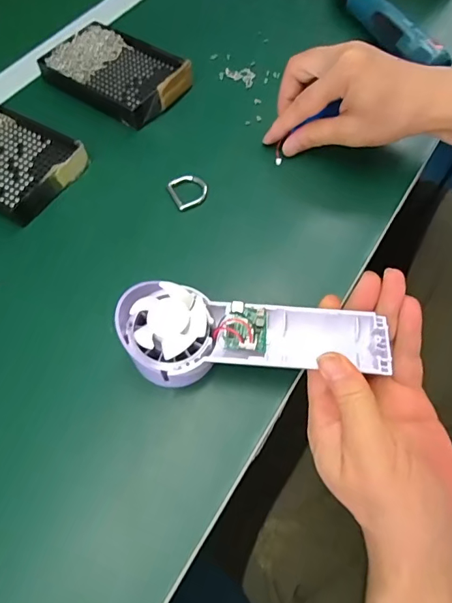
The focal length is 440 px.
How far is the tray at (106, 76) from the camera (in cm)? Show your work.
Edge pixels: (56, 46), (174, 105)
Physical size ≈ 13.6 cm
Size in pixels = √((174 - 56)² + (105 - 46)²) = 132 px
Depth = focal length · physical size / size in pixels = 440 · 13.6 / 132 = 45.3 cm
